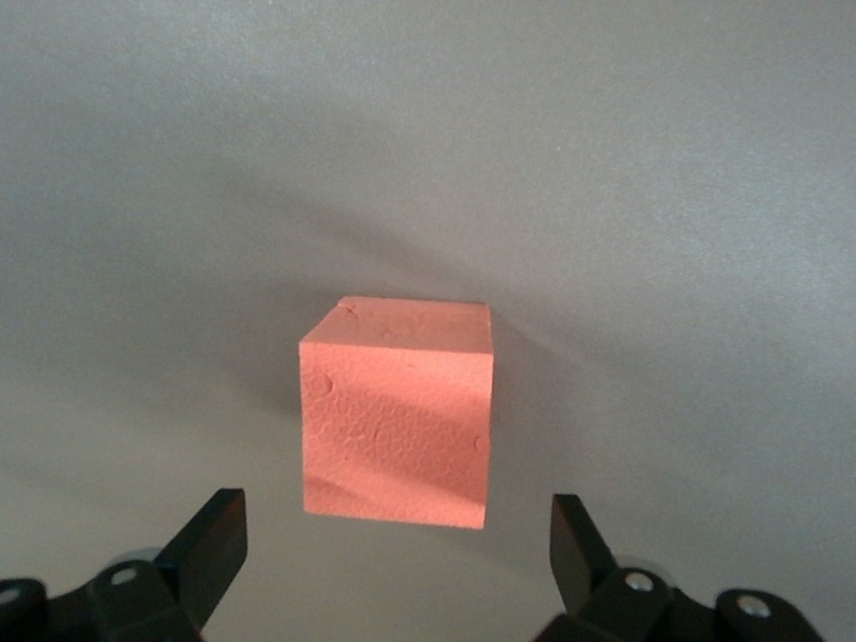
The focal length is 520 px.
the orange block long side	3 in
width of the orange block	2 in
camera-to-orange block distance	6 in
